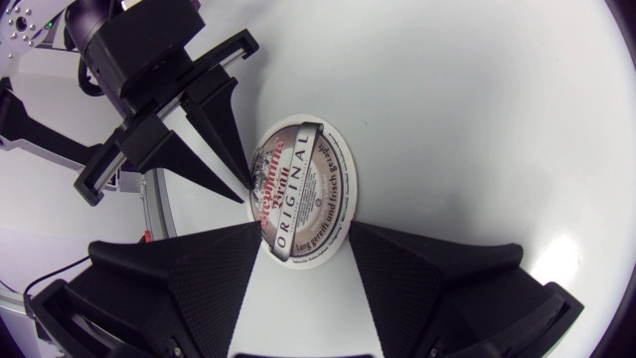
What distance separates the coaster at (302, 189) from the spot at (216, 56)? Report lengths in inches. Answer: ~4.4 inches
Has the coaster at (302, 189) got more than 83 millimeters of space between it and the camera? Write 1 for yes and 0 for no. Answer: 1
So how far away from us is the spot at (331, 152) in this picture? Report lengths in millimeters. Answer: ~130 millimeters
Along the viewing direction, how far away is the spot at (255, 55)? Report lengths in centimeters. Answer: ~19.9 centimeters
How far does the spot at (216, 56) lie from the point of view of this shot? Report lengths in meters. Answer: ~0.138 meters
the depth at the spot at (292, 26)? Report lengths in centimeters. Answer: ~16.8 centimeters
